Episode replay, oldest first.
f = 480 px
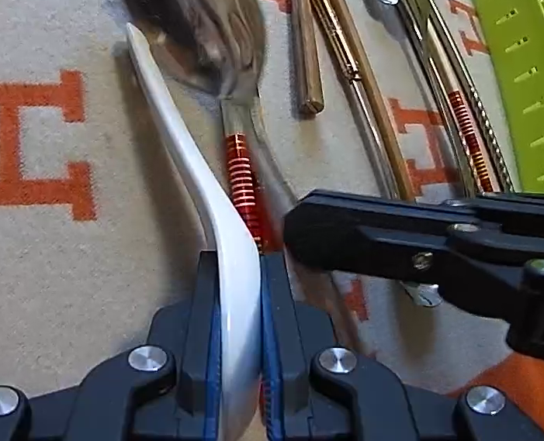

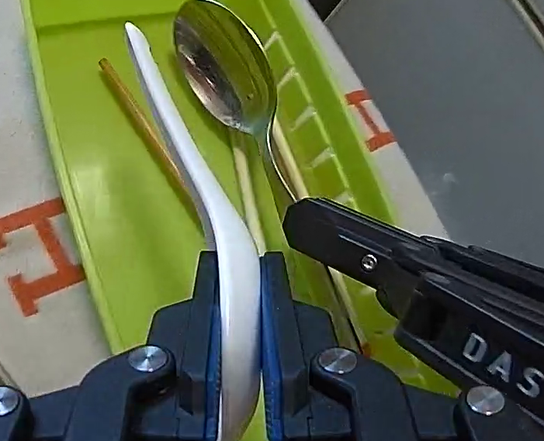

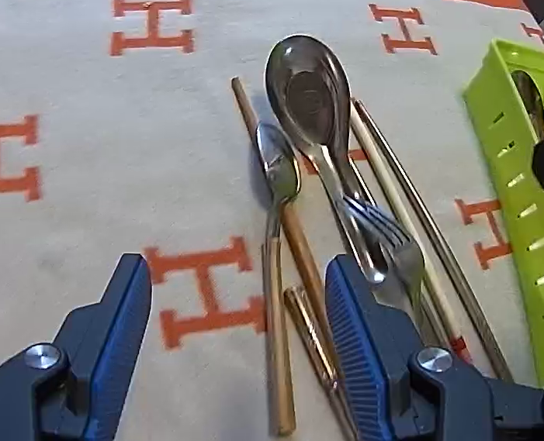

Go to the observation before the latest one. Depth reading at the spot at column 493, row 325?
Approx. 3.6 inches

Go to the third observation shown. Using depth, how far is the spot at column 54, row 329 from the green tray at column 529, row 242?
Approx. 9.8 inches

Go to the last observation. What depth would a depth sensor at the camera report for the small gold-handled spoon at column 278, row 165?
Approx. 8.7 inches

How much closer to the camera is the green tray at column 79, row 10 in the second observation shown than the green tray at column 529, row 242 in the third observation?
2.4 inches

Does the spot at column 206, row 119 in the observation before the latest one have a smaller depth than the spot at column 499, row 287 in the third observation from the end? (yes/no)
No

